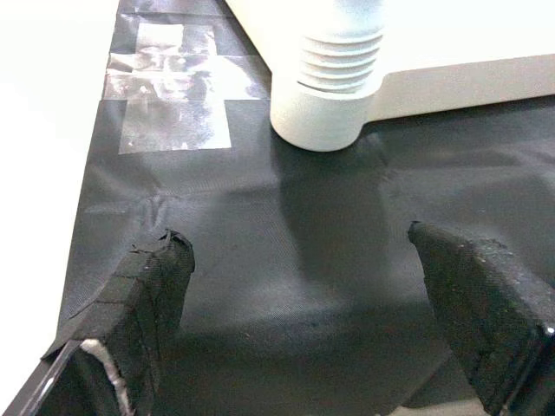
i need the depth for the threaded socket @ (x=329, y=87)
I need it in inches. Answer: 6.2 in.
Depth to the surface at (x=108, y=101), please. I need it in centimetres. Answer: 19.7 cm.
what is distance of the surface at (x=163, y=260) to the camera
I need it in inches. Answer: 3.1 in.
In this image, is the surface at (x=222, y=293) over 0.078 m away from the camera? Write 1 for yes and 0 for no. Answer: 1
